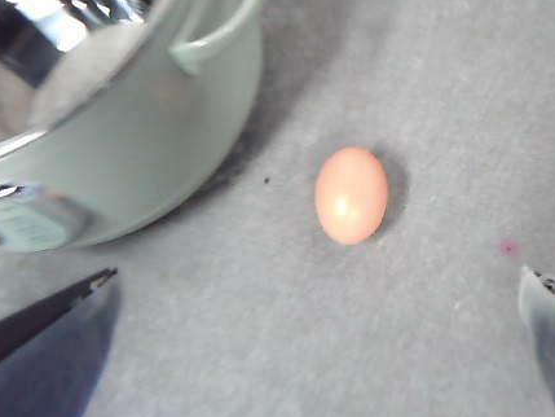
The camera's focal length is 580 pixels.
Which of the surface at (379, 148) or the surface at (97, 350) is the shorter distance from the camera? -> the surface at (97, 350)
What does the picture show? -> A robot gripper's view of a grey surface with a brownish-orange egg and part of a pale green pot with a shiny metal interior.
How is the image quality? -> The image is bright but somewhat soft and grainy.
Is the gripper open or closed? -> The gripper is open.
